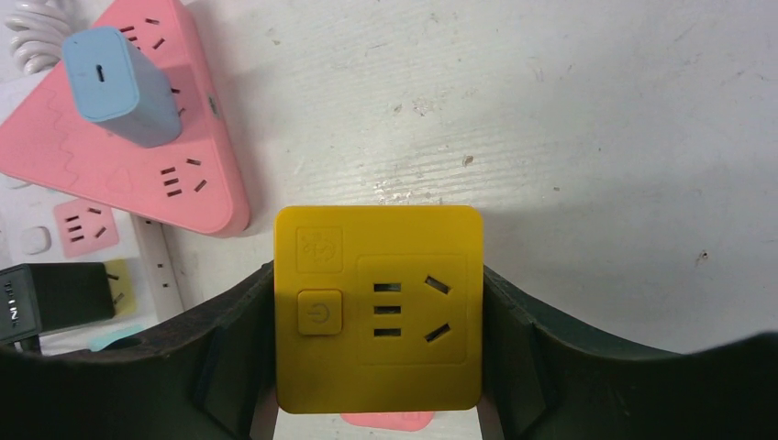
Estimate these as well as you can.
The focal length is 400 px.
Suppose you trimmed away the right half of the picture. Would most of the blue charger remain?
[A] no [B] yes
B
Which of the yellow plug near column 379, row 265 or the blue charger leaves more empty space between itself and the bottom of the image?
[A] the blue charger [B] the yellow plug
A
Would it be a mistake to say the yellow plug is farther from the camera than the long white power strip?
[A] yes [B] no
A
Rotate this picture by 180°. Which side is the blue charger on relative to the yellow plug, left or right?
[A] left [B] right
B
If the two vertical halves of the frame changed places, would the long white power strip be found to the left of the centre line?
[A] no [B] yes
A
If I poke the right side of the yellow plug, as seen in the image, does it move closer to the long white power strip?
[A] yes [B] no
A
